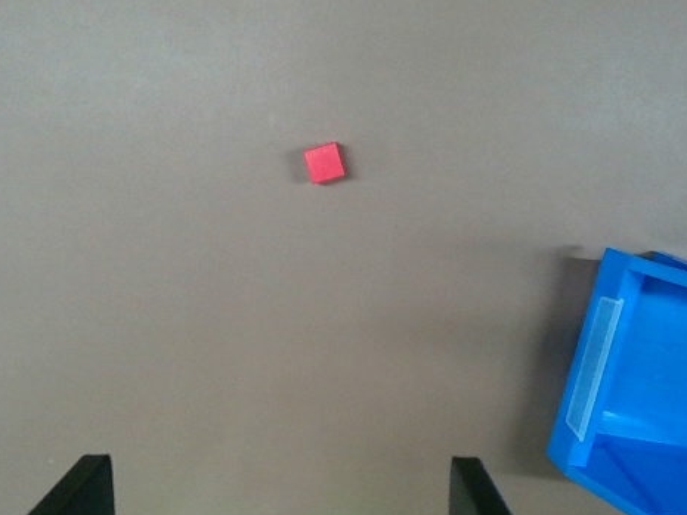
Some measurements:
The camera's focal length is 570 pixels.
**Find the distance between pixel column 56, row 391 and the camera.**
66.5 cm

**distance from camera to pixel column 288, row 185?**
61.2 cm

**Is pixel column 398, row 312 out past 40 cm from the camera? Return a boolean.**
True

**Quick one: depth of pixel column 101, row 449?**
67.8 cm

**Tell me the distance from the camera to pixel column 92, row 142.**
60.8 cm

